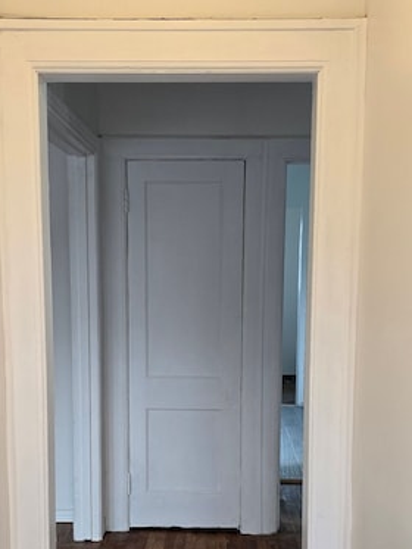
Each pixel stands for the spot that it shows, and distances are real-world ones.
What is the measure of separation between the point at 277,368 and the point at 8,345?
2083 mm

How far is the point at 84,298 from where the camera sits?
366cm

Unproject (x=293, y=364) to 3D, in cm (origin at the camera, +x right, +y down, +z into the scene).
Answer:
(119, 124, 985)

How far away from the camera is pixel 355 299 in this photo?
2008 millimetres

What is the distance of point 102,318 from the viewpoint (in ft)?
12.3

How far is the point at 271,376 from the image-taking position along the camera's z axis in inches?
150

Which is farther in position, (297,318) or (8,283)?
(297,318)

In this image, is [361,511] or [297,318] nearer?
[361,511]

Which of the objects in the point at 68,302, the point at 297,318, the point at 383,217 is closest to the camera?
the point at 383,217

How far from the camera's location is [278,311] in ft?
12.5

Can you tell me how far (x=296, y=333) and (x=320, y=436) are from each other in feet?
24.5

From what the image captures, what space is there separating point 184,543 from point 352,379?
2.10 m

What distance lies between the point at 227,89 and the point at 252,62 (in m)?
1.81

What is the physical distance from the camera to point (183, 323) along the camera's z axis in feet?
12.6

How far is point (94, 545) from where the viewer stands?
3645 millimetres

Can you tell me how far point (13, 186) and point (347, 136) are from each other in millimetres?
912

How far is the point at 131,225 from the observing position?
3814 millimetres

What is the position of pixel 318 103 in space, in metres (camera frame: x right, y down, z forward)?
(0.30, -0.45, 2.03)

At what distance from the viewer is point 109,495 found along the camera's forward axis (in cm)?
385

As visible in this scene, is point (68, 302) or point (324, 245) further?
point (68, 302)

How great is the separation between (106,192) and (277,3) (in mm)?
1949

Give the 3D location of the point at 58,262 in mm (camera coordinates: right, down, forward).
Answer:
(-787, -54, 3865)

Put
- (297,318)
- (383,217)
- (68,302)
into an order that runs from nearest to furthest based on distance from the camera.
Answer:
(383,217) → (68,302) → (297,318)
